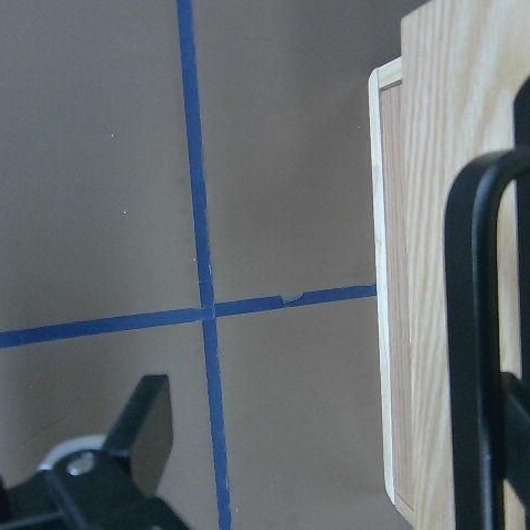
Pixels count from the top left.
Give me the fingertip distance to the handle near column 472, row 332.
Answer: about 5.0 cm
